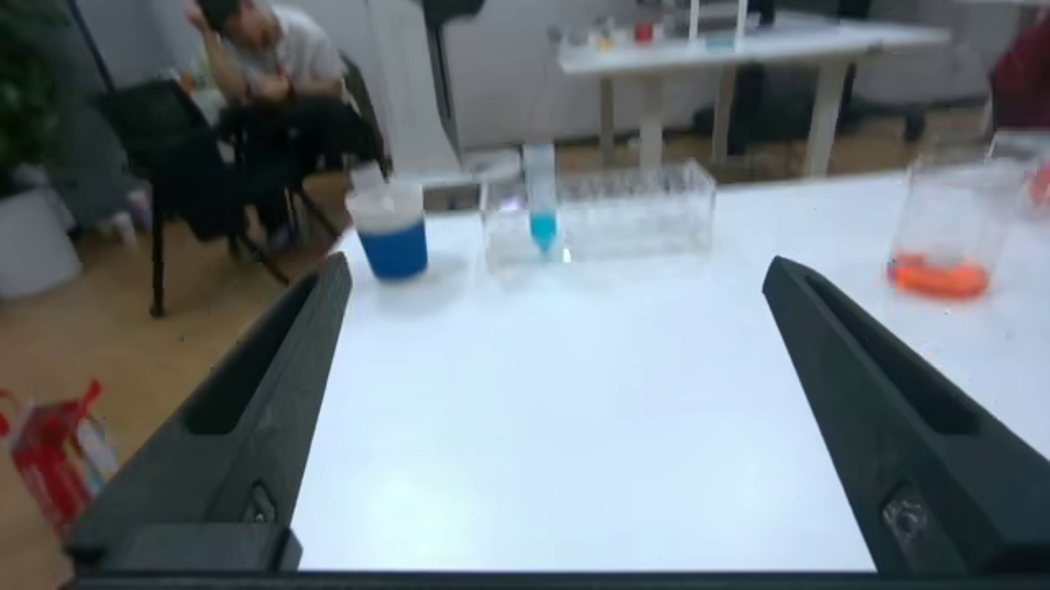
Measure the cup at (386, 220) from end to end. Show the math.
True size ≈ 9.7 cm
Endpoints: (384, 184), (391, 279)
Size in the image = √((391 - 384)² + (279 - 184)²) = 95 px
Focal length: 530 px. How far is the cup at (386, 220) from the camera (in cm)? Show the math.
Distance from the camera = focal length · true size / size in the image = 530 · 9.7 / 95 = 54.1 cm
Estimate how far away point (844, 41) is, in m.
1.711
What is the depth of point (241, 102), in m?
2.138
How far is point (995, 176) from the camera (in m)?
0.390
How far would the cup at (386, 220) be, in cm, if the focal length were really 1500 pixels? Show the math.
Distance from the camera = focal length · true size / size in the image = 1500 · 9.7 / 95 = 153.2 cm
